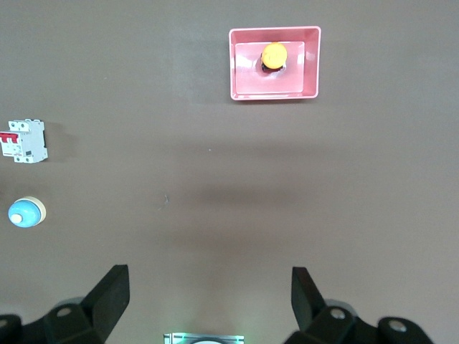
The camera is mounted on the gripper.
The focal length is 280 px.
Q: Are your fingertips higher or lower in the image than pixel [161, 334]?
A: higher
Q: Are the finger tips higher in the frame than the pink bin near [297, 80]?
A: no
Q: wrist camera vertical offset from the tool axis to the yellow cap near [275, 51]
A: up 22.1 cm
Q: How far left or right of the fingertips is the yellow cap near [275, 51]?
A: right 8.4 cm
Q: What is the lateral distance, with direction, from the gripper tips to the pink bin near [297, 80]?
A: right 13.7 cm
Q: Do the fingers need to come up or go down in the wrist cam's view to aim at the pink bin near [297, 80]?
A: up
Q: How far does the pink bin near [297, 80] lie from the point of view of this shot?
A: ~51.6 cm
